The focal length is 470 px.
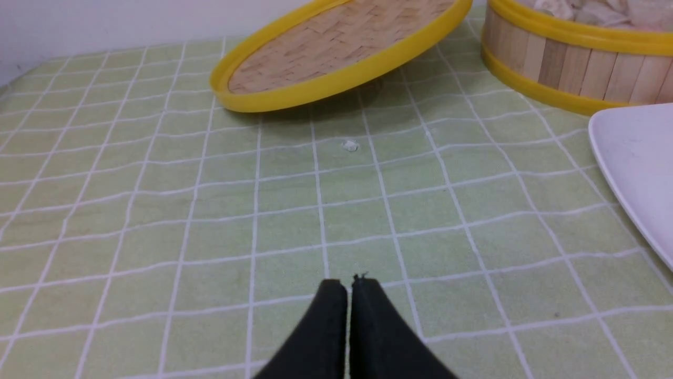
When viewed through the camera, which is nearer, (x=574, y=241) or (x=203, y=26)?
(x=574, y=241)

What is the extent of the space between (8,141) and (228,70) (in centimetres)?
22.0

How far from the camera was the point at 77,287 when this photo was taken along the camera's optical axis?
31.0 cm

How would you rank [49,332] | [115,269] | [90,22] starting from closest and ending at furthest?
[49,332] < [115,269] < [90,22]

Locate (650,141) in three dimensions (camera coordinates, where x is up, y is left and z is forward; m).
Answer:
(0.039, -0.228, 0.349)

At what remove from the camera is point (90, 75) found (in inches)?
21.67

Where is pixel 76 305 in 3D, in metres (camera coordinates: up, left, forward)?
(-0.069, 0.164, 0.299)

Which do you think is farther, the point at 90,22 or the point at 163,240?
the point at 90,22

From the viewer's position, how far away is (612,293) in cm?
26.9

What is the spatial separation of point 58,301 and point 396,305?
21.3 centimetres

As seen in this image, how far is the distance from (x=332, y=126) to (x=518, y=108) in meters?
0.162

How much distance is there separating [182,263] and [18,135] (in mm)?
274

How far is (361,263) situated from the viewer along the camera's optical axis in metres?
0.302

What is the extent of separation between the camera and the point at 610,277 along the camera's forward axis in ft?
0.909

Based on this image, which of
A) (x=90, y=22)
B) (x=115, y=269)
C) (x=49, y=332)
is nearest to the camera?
(x=49, y=332)

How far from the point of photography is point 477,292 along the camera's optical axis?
0.278 m

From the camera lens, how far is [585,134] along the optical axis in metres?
0.376

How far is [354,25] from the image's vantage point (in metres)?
0.519

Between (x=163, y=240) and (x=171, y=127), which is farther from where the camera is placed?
(x=171, y=127)

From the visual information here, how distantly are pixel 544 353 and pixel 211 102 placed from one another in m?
0.370

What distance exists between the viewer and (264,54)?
529 millimetres

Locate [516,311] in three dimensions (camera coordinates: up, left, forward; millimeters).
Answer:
(-65, -99, 266)

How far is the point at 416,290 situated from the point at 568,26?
0.804ft
